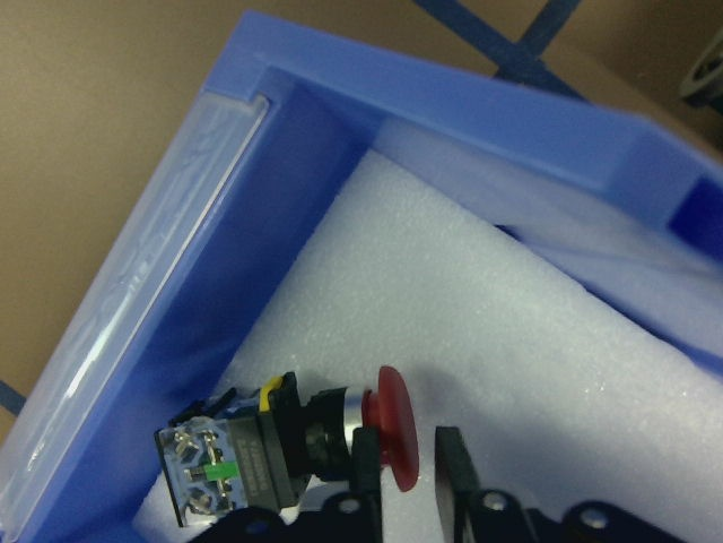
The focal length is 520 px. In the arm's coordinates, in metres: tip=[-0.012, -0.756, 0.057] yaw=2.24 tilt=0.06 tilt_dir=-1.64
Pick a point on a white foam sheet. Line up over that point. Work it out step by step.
White foam sheet: pixel (576, 407)
Where the gripper would land: (405, 461)
Offset right in the image: about 0.062 m
Offset up in the image: about 0.007 m
Image right, in the arm's axes = (cos(yaw), sin(yaw)) = (cos(2.24), sin(2.24)) = (-0.620, 0.784)
Image up, in the arm's axes = (-sin(yaw), cos(yaw)) = (-0.784, -0.620)
Move = offset right * image right + offset up * image up = 0.062 * (-0.620, 0.784) + 0.007 * (-0.784, -0.620) = (-0.044, 0.044) m
Goal = tip + move = (-0.012, -0.756) + (-0.044, 0.044) = (-0.056, -0.712) m
Distance to move = sqrt((-0.044)^2 + 0.044^2) = 0.062 m
Lined up before moving (within 0.02 m)? 0.062 >= 0.02, so no
